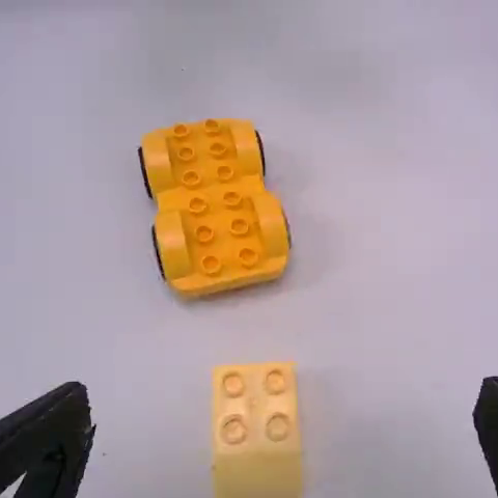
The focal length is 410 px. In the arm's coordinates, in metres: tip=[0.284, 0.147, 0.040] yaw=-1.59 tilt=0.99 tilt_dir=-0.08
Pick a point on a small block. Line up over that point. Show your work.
Small block: at (258, 425)
Going straight down, the gripper lands at: (272, 433)
Offset right in the image ≈ -0.005 m
Offset up in the image ≈ 0.002 m
Image right, in the arm's axes = (cos(yaw), sin(yaw)) = (cos(-1.59), sin(-1.59)) = (-0.019, -1.000)
Image up, in the arm's axes = (-sin(yaw), cos(yaw)) = (1.000, -0.019)
Move = offset right * image right + offset up * image up = -0.005 * (-0.019, -1.000) + 0.002 * (1.000, -0.019) = (0.002, 0.005) m
Target = tip + move = (0.284, 0.147) + (0.002, 0.005) = (0.286, 0.152) m
Distance to move = sqrt(0.002^2 + 0.005^2) = 0.005 m
Lined up before the move (within 0.02 m)? 0.005 < 0.02, so yes
